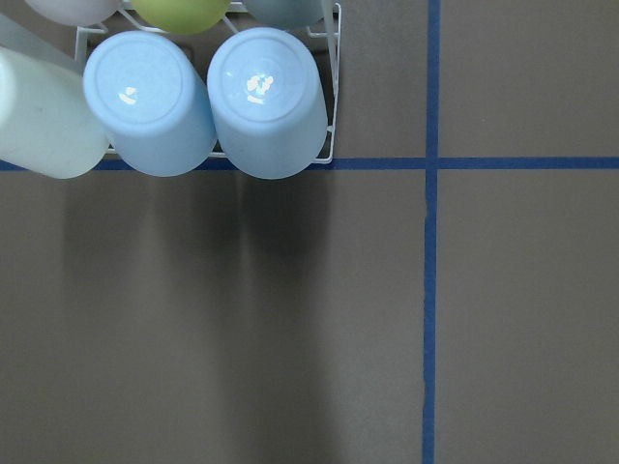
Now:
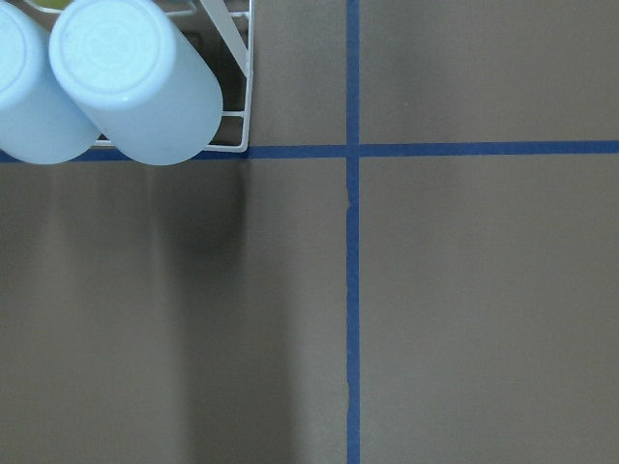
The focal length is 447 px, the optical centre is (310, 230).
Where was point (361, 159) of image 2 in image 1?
[439, 171]
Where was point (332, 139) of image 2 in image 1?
[412, 152]
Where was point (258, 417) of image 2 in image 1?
[339, 409]
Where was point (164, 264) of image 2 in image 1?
[253, 266]
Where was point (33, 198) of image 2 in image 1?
[130, 203]
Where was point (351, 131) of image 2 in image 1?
[430, 145]
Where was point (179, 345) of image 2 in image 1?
[266, 341]
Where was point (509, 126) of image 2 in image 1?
[580, 142]
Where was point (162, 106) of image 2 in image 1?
[300, 132]
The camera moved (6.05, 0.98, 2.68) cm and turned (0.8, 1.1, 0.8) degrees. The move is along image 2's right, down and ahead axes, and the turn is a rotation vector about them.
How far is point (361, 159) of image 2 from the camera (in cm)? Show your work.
Match in image 1: (439, 171)
Lens distortion: small
With the camera's turn undone = (439, 171) rotated by (-0.8, -1.1, -0.8) degrees = (429, 176)
Disparity in x = 429 - 361 = 68 px
Pixels from centre = 429 - 310 = 119 px
Depth = (focal length * move right - pixels from centre * move ahead) / disparity = (447 * 6.05 - 119 * 2.68) / 68 = (2704.35 - 318.92) / 68 = 2385.43 / 68 = 35.1 cm
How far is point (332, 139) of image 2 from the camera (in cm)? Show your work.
Match in image 1: (412, 152)
Lens distortion: small
With the camera's turn undone = (412, 152) rotated by (-0.8, -1.1, -0.8) degrees = (402, 157)
Disparity in x = 402 - 332 = 70 px
Pixels from centre = 402 - 310 = 92 px
Depth = (focal length * move right - pixels from centre * move ahead) / disparity = (447 * 6.05 - 92 * 2.68) / 70 = (2704.35 - 246.56) / 70 = 2457.79 / 70 = 35.1 cm
